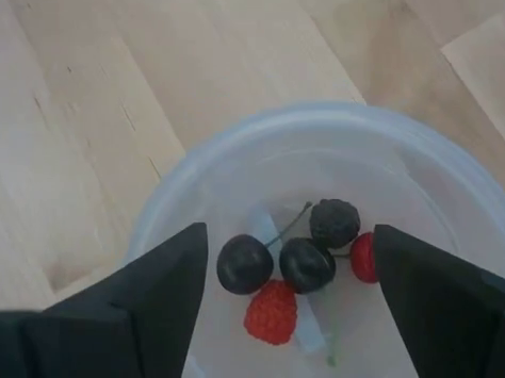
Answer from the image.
Turning the image 90 degrees clockwise, in which half would the dark round berry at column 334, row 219 land, top or bottom? Bottom
Suppose the image is mirrored top-to-bottom; is the dark round berry then positioned higher in it than the red strawberry at column 270, row 321? No
If the robot must leave behind whichever item appears nearer the top of the photo, which of the dark round berry or the red strawberry at column 270, row 321 does it take? The red strawberry
